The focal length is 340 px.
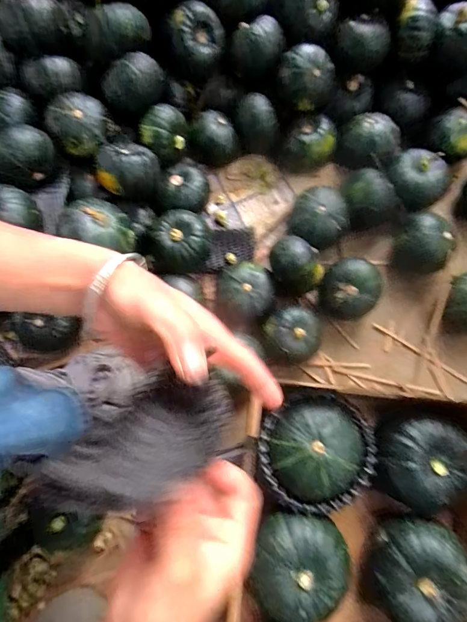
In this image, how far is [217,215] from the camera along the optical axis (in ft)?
1.84

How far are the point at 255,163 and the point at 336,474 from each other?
488mm

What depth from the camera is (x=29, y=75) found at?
0.51 meters

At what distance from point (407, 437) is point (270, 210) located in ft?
1.29

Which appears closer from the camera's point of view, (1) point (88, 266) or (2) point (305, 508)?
(1) point (88, 266)

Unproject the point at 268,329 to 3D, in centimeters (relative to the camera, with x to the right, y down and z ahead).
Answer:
(5.0, 2.7, 48.8)

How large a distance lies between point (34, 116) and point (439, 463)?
666mm

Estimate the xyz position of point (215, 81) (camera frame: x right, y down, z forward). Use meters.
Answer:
(-0.029, -0.372, 0.557)

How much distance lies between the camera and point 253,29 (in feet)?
1.64

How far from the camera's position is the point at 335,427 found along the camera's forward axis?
335 mm

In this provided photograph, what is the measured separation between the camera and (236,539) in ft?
0.76

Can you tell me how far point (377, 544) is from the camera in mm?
340

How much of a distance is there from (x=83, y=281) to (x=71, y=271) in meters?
0.01

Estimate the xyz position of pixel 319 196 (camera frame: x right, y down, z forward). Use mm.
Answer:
(131, -173, 519)

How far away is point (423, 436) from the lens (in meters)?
0.34

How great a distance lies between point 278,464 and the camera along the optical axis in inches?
13.25

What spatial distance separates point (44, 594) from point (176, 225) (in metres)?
0.52

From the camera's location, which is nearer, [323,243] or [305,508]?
[305,508]

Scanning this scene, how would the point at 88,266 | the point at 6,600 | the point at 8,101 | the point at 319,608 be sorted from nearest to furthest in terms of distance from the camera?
the point at 88,266 < the point at 319,608 < the point at 6,600 < the point at 8,101

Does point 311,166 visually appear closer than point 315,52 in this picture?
No

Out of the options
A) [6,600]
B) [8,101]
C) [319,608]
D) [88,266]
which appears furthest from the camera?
[8,101]

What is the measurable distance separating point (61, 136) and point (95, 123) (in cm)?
5.3

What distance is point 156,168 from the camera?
0.50m
